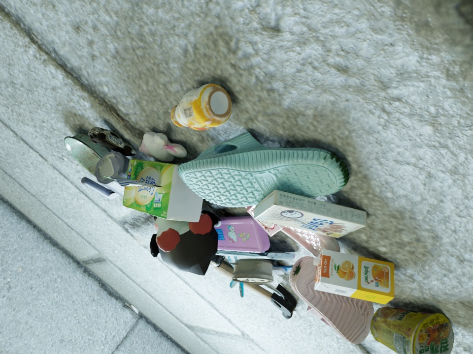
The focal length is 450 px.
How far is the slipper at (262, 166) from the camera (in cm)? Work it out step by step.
Edges: (181, 179), (340, 159)
True size across the view: about 24.8 cm
Size in pixels = sqrt((340 - 181)^2 + (179 - 159)^2) = 160 px
Distance = focal length * true size / size in pixels = 450 * 24.8 / 160 = 69.8 cm
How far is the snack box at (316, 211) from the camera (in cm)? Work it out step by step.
Edges: (259, 202), (365, 226)
True size across the view: about 16.6 cm
Size in pixels = sqrt((365 - 259)^2 + (226 - 202)^2) = 109 px
Distance = focal length * true size / size in pixels = 450 * 16.6 / 109 = 68.5 cm
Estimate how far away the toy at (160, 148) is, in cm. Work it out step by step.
Edges: (142, 139), (185, 156)
True size across the view: about 9.0 cm
Size in pixels = sqrt((185 - 142)^2 + (156 - 139)^2) = 46 px
Distance = focal length * true size / size in pixels = 450 * 9.0 / 46 = 88.0 cm
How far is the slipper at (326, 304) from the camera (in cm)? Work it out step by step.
Edges: (291, 269), (370, 329)
True size across the view: about 18.8 cm
Size in pixels = sqrt((370 - 291)^2 + (329 - 269)^2) = 99 px
Distance = focal length * true size / size in pixels = 450 * 18.8 / 99 = 85.5 cm
